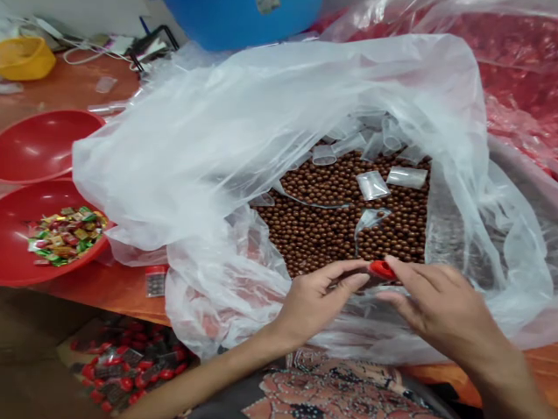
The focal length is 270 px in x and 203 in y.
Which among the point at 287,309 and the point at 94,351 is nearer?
the point at 287,309

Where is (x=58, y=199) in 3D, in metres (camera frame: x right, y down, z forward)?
(-0.397, -0.016, 0.530)

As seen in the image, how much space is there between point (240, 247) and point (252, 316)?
0.130 metres

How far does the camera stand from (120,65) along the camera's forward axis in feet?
2.861

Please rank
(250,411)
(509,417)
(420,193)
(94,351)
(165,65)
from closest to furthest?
(250,411), (509,417), (420,193), (165,65), (94,351)

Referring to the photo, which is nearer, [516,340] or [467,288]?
[467,288]

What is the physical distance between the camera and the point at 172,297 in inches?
13.77

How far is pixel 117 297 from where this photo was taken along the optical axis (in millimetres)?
457

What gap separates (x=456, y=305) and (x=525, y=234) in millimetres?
167

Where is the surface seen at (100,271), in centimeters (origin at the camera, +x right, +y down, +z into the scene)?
(-31.8, 14.8, 48.6)

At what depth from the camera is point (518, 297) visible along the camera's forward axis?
11.15 inches

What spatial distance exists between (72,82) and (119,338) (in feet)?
3.041

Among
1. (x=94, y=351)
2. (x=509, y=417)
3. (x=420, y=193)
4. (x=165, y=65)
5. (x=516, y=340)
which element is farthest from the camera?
(x=94, y=351)

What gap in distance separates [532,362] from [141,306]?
1.954 feet

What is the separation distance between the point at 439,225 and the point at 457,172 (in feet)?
0.306

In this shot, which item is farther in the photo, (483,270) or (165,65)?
(165,65)

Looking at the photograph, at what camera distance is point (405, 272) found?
0.250 meters

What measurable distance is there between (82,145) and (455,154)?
0.443 metres

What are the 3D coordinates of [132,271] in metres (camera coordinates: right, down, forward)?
(-0.254, 0.145, 0.471)

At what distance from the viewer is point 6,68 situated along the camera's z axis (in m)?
0.854

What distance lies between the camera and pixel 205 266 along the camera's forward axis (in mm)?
366

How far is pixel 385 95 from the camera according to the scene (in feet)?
1.384

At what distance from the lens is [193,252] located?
1.186 feet
